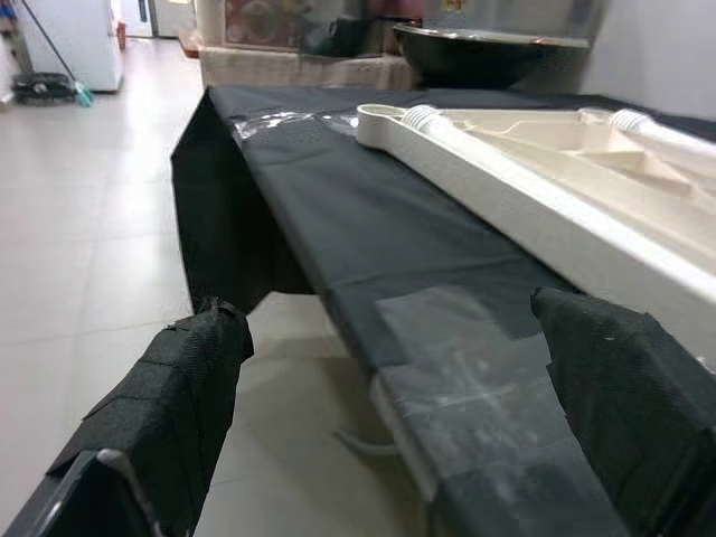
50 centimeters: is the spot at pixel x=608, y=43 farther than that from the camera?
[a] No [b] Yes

b

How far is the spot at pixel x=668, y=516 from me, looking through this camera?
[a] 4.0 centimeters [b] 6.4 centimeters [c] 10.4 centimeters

b

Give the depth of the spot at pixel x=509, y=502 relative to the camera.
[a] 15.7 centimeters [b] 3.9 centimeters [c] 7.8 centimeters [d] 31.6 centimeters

a

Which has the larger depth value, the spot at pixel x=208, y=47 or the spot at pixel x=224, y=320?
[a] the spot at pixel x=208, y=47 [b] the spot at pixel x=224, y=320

a

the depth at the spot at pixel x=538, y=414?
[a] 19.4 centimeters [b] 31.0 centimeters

a

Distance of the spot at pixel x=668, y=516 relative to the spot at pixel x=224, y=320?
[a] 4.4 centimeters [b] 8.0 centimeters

b

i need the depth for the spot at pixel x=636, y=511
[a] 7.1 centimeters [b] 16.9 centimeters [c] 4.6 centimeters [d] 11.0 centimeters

a

